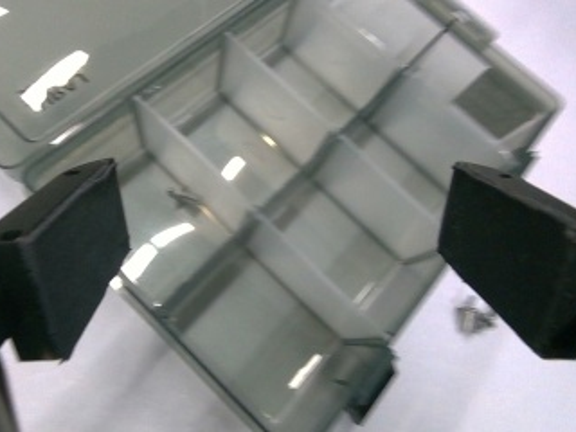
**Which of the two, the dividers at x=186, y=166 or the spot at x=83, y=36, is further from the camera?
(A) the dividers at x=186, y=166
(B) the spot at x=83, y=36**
B

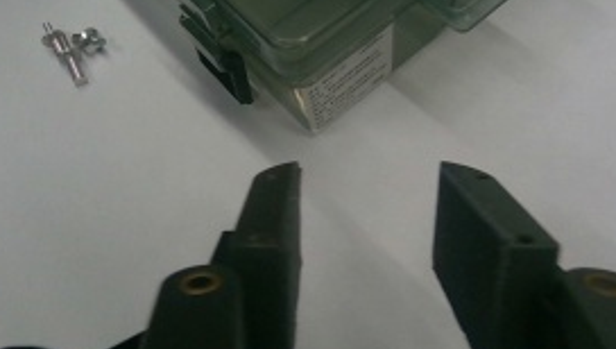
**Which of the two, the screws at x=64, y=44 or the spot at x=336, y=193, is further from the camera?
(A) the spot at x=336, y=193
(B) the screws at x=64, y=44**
B

